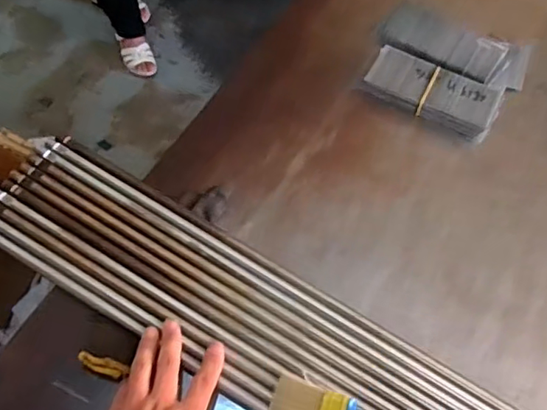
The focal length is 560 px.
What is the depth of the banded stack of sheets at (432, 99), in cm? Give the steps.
Edge pixels: (368, 70), (494, 119)
Physical size ~ 17.4 cm
Apparent size = sqrt((494 - 368)**2 + (119 - 70)**2) = 135 px
Distance from the camera = focal length * physical size / apparent size = 560 * 17.4 / 135 = 72.2 cm
